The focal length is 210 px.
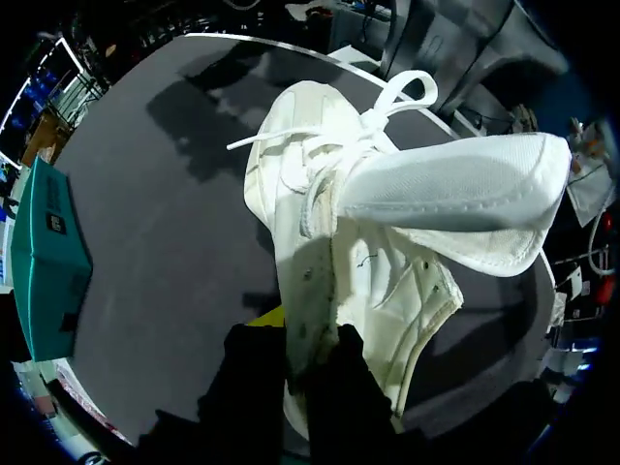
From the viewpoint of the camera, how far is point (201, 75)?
1.028 feet

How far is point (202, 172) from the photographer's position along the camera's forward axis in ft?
0.832

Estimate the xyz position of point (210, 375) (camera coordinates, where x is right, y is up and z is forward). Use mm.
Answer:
(-117, -182, 194)

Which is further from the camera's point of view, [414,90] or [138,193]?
[414,90]

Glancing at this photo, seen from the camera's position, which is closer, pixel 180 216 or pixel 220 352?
pixel 220 352

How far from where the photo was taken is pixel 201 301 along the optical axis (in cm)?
21.6

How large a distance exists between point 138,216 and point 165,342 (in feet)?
0.614

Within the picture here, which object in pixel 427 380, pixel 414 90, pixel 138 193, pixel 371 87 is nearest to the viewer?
pixel 427 380

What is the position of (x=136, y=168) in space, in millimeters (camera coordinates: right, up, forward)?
(-289, 110, 255)

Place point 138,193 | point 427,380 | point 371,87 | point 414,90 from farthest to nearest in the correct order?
1. point 414,90
2. point 371,87
3. point 138,193
4. point 427,380

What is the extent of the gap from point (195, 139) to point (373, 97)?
0.319 metres

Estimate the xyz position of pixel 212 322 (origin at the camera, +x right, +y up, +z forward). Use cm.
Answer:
(-10.8, -10.8, 21.1)

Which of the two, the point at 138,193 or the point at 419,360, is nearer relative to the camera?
the point at 419,360

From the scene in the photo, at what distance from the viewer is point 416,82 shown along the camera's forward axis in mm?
445

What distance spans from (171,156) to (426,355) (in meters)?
0.477

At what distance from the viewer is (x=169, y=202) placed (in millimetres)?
242

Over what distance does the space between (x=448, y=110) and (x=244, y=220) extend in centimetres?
78.1

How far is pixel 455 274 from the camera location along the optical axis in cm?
23.2

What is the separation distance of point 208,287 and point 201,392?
15.6cm

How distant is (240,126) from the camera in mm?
274

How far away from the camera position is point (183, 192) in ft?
0.809

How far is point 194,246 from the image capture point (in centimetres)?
23.0

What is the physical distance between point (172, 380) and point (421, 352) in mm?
345
